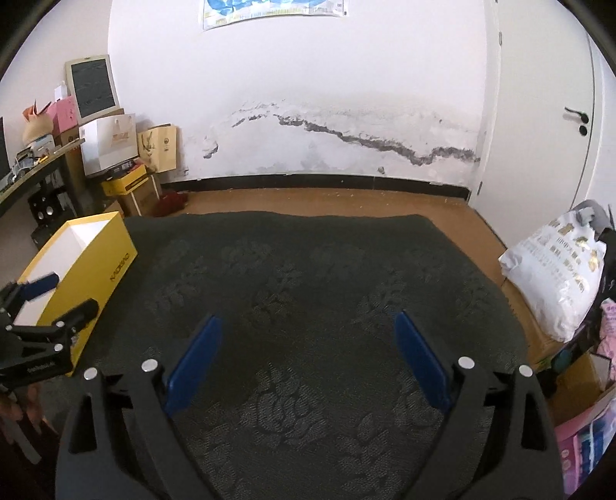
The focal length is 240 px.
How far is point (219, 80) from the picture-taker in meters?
1.165

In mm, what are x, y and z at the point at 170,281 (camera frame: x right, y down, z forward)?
(-240, 50, 356)

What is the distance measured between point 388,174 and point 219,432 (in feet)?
5.559

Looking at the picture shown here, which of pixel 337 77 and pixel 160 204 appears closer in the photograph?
pixel 337 77

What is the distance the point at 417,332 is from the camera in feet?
0.299

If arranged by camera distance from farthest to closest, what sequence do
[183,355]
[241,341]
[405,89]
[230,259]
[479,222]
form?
1. [479,222]
2. [405,89]
3. [230,259]
4. [241,341]
5. [183,355]

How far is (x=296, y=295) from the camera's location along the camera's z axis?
33.9cm

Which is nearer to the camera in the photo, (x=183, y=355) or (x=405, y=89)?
(x=183, y=355)

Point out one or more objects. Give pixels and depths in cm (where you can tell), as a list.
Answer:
- white printed bag [558, 277]
- dark patterned cloth [308, 277]: 36.7 cm

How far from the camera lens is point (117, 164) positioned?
1.049 m

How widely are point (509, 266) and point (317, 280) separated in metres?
0.728

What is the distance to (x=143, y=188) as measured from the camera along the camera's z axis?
1.257 metres

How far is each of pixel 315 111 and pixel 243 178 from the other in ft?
2.303

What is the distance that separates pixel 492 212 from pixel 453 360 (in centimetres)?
172.8

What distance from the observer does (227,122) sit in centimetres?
136.0

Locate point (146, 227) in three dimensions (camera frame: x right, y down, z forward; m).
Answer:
(-0.415, -0.065, 0.495)

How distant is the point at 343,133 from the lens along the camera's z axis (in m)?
1.402

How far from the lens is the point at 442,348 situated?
79 millimetres
